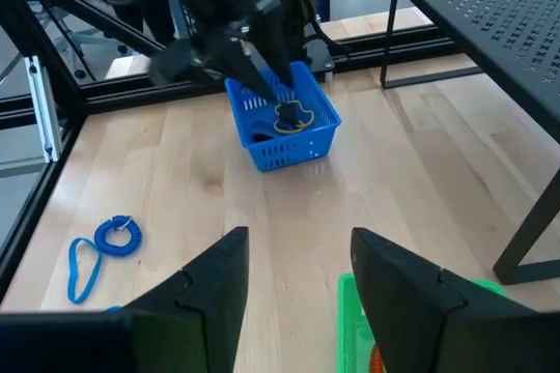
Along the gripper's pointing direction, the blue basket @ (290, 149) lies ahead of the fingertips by 28.5 centimetres.
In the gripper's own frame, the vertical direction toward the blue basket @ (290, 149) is down.
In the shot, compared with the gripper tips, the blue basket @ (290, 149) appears higher.
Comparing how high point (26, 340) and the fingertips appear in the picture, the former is lower.
